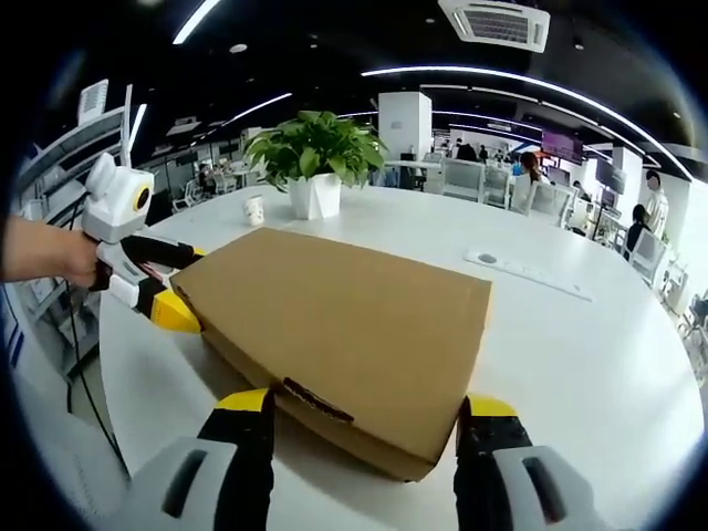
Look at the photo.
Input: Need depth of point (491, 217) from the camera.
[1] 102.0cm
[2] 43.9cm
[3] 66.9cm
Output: 3
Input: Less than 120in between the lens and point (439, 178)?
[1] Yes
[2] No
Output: 1
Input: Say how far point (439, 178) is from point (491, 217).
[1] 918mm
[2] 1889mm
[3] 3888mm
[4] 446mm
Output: 2
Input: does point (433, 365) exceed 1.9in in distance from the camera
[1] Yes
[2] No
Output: 1
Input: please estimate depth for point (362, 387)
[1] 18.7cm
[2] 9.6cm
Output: 2
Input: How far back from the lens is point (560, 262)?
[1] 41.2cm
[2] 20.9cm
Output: 1
